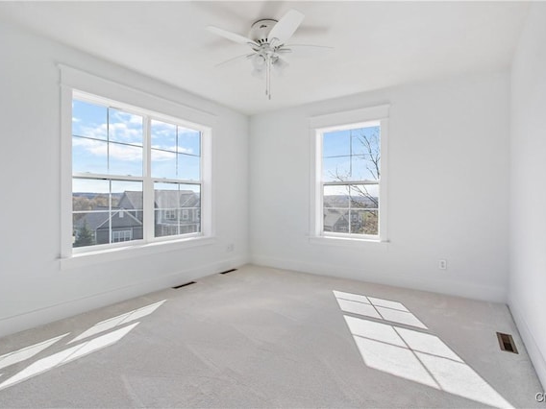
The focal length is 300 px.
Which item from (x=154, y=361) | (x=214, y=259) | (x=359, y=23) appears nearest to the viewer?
(x=154, y=361)

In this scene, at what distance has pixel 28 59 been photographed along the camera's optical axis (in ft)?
8.14

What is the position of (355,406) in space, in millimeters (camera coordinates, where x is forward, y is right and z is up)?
(1606, 439, -1082)

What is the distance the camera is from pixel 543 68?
1943mm

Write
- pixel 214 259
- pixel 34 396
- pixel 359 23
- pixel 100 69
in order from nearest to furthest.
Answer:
1. pixel 34 396
2. pixel 359 23
3. pixel 100 69
4. pixel 214 259

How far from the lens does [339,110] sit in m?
4.19

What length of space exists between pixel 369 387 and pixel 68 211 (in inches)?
112

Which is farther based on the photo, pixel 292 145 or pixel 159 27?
pixel 292 145

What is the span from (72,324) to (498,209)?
4.35m

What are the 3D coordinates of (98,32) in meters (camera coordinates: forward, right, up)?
(2.49, -1.48, 1.46)

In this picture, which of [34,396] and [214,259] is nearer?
[34,396]

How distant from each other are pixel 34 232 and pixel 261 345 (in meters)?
2.15

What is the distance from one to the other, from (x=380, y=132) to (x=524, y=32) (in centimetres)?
168

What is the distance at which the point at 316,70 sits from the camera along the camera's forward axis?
3.26 m

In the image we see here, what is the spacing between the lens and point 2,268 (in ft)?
7.69

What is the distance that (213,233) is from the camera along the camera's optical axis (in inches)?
173

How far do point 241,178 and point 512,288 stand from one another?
3.70 metres

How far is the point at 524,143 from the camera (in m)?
2.54

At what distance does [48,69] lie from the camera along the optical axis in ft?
8.54

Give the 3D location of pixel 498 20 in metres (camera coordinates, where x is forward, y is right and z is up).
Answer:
(2.37, 1.76, 1.43)

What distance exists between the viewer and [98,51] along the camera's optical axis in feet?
9.20

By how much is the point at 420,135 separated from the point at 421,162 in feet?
1.07

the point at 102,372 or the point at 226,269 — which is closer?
the point at 102,372
